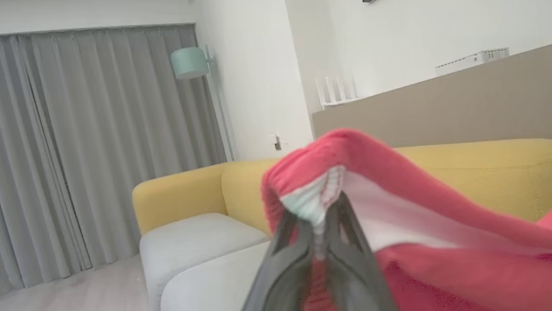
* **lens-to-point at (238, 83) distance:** 2.9 m
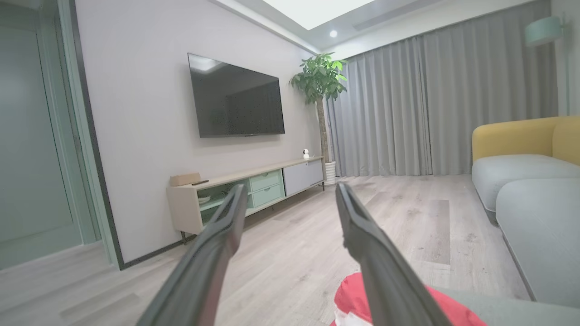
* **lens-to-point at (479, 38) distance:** 2.8 m
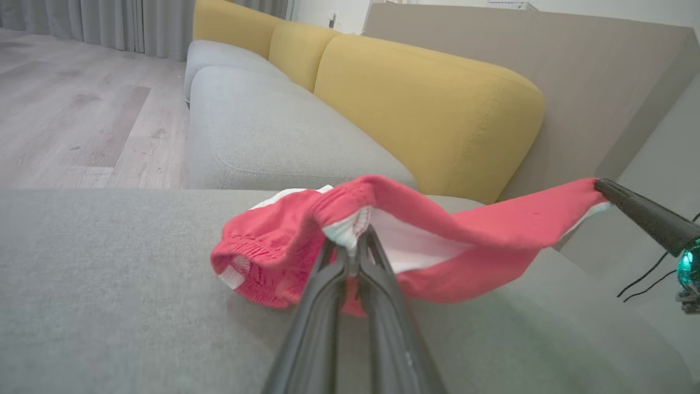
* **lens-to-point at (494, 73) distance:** 0.7 m
